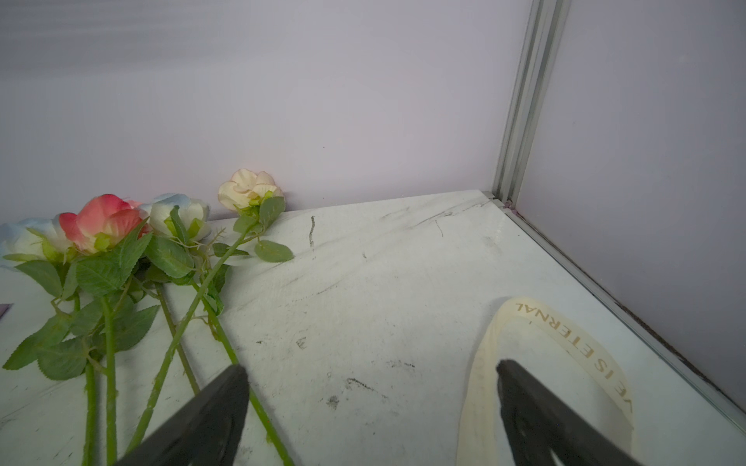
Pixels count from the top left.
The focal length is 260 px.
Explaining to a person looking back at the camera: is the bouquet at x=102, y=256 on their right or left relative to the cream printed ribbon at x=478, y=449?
right
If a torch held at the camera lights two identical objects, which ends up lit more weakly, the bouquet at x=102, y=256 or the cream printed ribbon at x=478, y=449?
the bouquet
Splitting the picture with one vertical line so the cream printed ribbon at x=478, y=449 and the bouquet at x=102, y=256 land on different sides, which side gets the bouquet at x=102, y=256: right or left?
left
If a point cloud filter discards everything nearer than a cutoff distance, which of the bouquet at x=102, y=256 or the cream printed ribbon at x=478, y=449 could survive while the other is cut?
the bouquet
